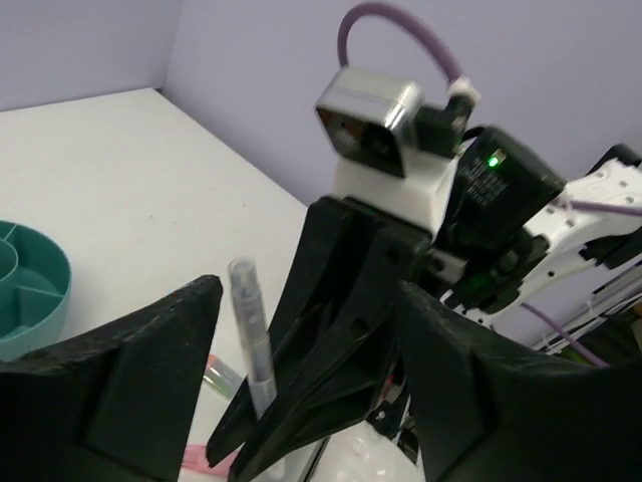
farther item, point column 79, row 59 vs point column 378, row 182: Point column 79, row 59
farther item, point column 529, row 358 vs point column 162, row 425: Point column 162, row 425
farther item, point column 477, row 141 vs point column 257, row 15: Point column 257, row 15
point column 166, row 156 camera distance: 74.0cm
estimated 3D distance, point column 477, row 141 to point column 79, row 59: 74.3cm
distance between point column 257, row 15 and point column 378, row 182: 71.4cm
